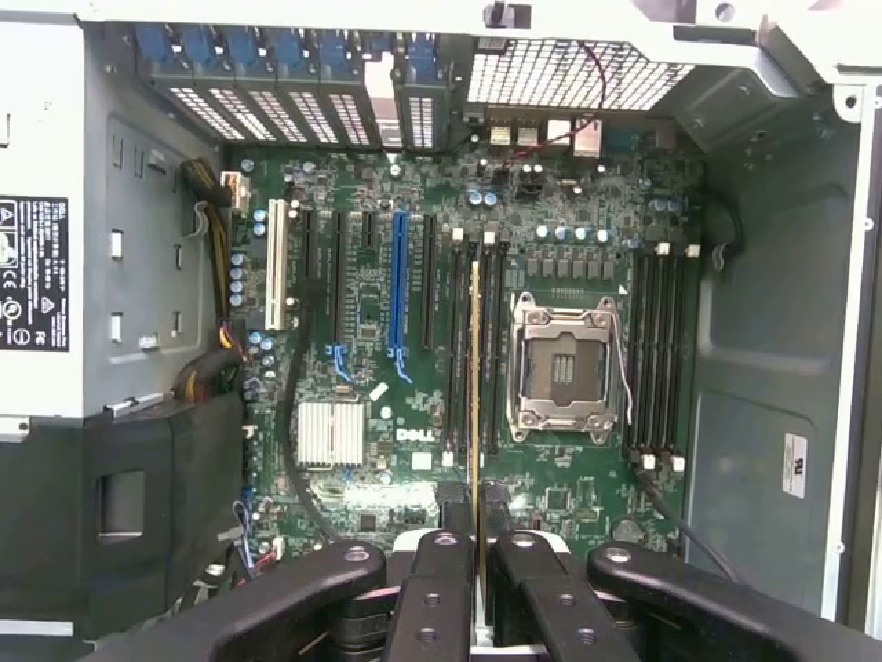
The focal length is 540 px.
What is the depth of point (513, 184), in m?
0.367
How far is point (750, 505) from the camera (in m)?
0.308
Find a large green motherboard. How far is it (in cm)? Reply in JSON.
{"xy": [571, 237], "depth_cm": 36.9}
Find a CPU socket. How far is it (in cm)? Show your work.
Position in the image: (561, 359)
Edge pixels: (561, 429), (565, 309)
Size in the image = √((565 - 561)² + (429 - 309)²) = 120 px
Actual size ≈ 8.2 cm
Distance = focal length × actual size / size in the image = 540 × 8.2 / 120 = 36.9 cm
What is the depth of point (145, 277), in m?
0.276
